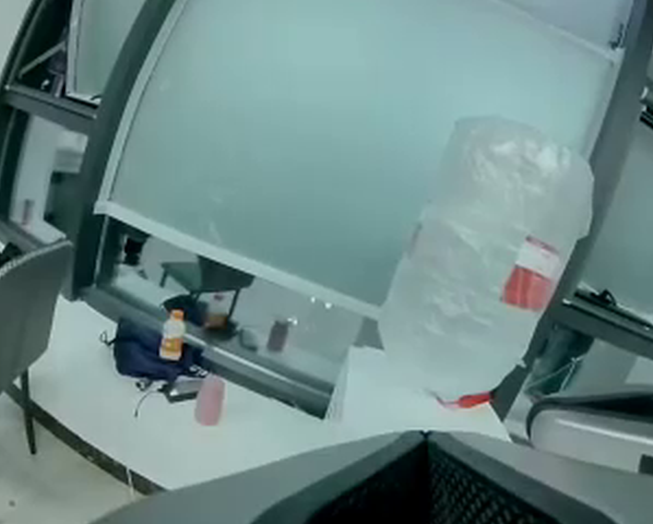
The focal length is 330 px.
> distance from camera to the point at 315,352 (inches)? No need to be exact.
51
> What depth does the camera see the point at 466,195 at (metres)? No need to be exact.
0.42
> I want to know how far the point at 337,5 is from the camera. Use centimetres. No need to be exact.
101
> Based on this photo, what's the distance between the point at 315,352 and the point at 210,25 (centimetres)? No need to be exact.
130
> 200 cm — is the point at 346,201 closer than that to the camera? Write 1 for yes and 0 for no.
1
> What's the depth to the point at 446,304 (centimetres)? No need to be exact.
43
